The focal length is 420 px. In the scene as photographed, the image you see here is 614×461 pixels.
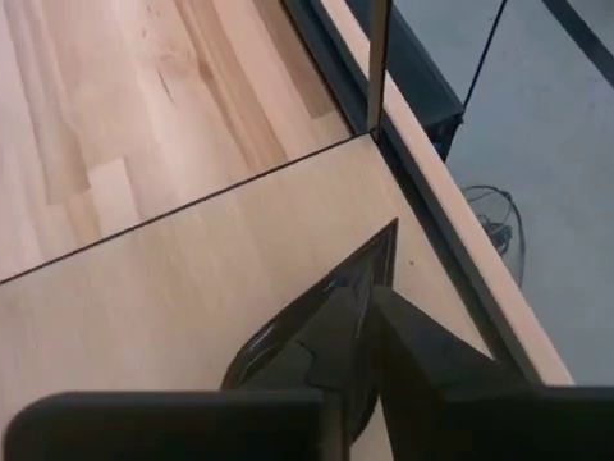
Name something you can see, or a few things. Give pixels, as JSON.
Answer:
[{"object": "teardrop plate", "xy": [285, 329]}]

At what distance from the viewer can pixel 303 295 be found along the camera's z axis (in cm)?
15.9

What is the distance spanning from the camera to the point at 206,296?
0.587 feet

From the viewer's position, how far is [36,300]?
0.186 metres

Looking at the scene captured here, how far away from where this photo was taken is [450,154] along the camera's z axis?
114.7 cm

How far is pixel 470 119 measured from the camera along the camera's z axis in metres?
1.181

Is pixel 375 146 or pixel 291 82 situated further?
pixel 291 82

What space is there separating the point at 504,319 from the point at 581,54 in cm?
140.8

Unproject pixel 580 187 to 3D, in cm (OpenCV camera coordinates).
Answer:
(73.7, -11.6, 108.2)

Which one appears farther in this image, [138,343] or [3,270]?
[3,270]

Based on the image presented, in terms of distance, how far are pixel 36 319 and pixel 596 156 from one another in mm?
1326

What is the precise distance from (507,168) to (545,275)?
30.8cm

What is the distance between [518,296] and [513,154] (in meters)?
1.065

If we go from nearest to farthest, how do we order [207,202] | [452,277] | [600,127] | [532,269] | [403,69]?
[452,277] → [207,202] → [403,69] → [532,269] → [600,127]

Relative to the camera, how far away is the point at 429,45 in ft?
4.199

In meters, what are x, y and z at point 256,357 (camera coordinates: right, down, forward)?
(-0.019, 0.048, 0.159)

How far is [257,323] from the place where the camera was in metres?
0.173

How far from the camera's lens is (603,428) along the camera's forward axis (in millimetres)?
34
